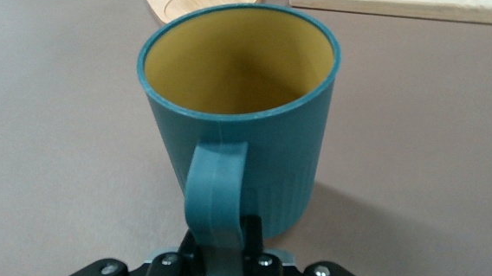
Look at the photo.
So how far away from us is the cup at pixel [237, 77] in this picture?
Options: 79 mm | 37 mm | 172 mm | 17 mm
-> 172 mm
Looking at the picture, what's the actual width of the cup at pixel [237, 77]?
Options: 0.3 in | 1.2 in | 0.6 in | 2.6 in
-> 2.6 in
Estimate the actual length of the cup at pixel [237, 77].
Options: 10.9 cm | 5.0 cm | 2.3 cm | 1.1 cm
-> 10.9 cm
